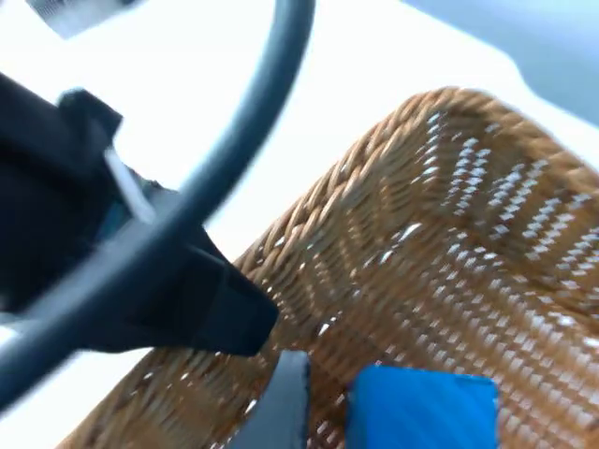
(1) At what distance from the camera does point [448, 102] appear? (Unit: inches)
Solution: 11.1 inches.
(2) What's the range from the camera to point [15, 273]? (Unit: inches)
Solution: 5.6 inches.
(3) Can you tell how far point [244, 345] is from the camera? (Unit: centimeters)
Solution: 20.2 centimeters.
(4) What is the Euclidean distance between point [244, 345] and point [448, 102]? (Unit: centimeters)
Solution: 16.3 centimeters.
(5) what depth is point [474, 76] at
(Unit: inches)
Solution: 19.9 inches.
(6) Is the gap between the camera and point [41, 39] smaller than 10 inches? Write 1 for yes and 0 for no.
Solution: 0
